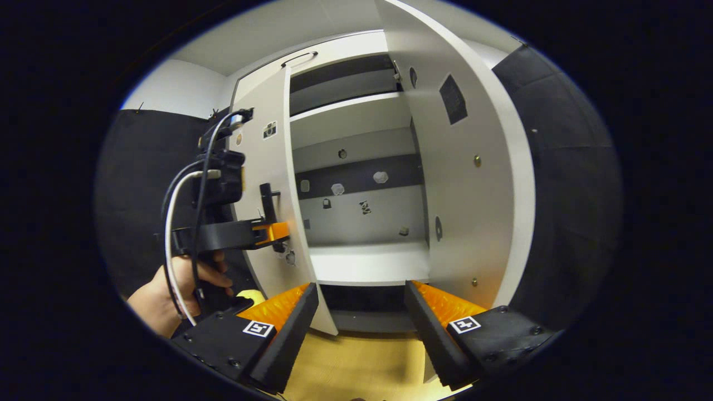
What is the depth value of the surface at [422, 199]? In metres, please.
0.59 metres
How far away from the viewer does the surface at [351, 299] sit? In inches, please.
22 inches
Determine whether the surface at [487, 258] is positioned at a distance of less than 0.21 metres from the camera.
Yes
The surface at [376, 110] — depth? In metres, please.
0.40 metres
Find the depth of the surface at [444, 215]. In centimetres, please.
20 centimetres
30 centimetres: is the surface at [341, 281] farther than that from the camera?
Yes
